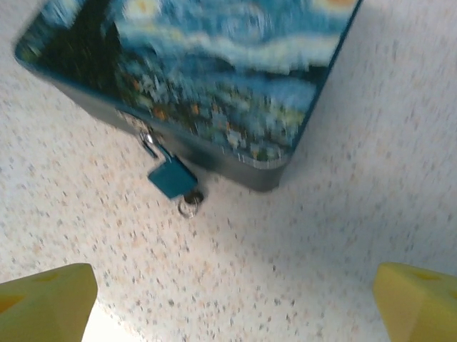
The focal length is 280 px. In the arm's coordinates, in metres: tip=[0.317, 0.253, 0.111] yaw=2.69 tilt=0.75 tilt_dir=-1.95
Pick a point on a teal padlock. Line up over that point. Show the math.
Teal padlock: at (171, 178)
Going straight down, the gripper lands at: (243, 267)
Gap right in the image ≈ -0.047 m
Gap up in the image ≈ 0.057 m
Image right, in the arm's axes = (cos(yaw), sin(yaw)) = (cos(2.69), sin(2.69)) = (-0.900, 0.436)
Image up, in the arm's axes = (-sin(yaw), cos(yaw)) = (-0.436, -0.900)
Move = gap right × image right + gap up × image up = -0.047 × (-0.900, 0.436) + 0.057 × (-0.436, -0.900) = (0.017, -0.072) m
Target = tip + move = (0.317, 0.253) + (0.017, -0.072) = (0.334, 0.181) m
Length of the move = √(0.017² + (-0.072)²) = 0.074 m
Lined up before moving (within 0.02 m)? 0.074 ≥ 0.02, so no
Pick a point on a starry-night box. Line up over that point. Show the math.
Starry-night box: at (215, 64)
Going straight down, the gripper lands at: (243, 267)
Gap right in the image ≈ -0.010 m
Gap up in the image ≈ 0.104 m
Image right, in the arm's axes = (cos(yaw), sin(yaw)) = (cos(2.69), sin(2.69)) = (-0.900, 0.436)
Image up, in the arm's axes = (-sin(yaw), cos(yaw)) = (-0.436, -0.900)
Move = gap right × image right + gap up × image up = -0.010 × (-0.900, 0.436) + 0.104 × (-0.436, -0.900) = (-0.036, -0.098) m
Target = tip + move = (0.317, 0.253) + (-0.036, -0.098) = (0.281, 0.155) m
Length of the move = √((-0.036)² + (-0.098)²) = 0.104 m
Lined up before moving (within 0.02 m)? 0.104 ≥ 0.02, so no
